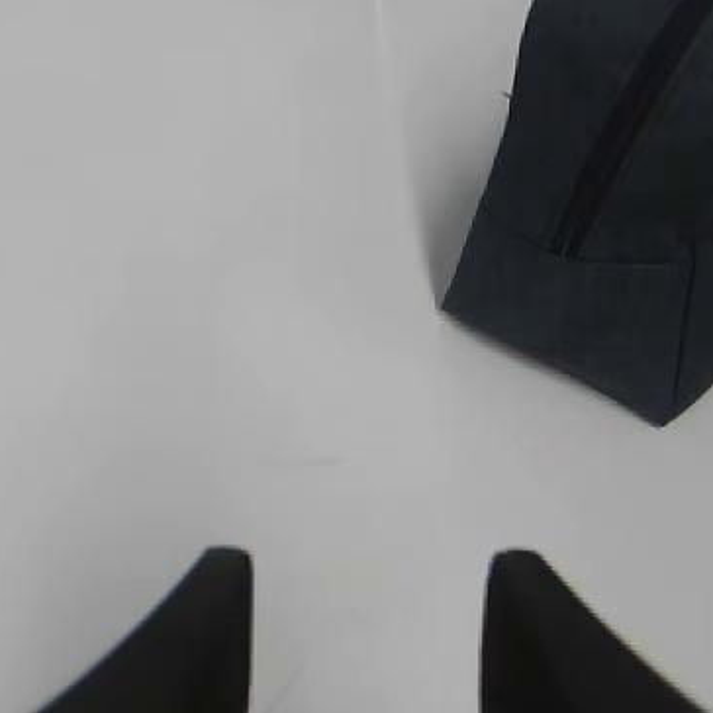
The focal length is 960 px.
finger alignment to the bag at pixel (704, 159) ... Right 12.2 centimetres / up 1.2 centimetres
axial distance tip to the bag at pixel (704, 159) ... 24.9 centimetres
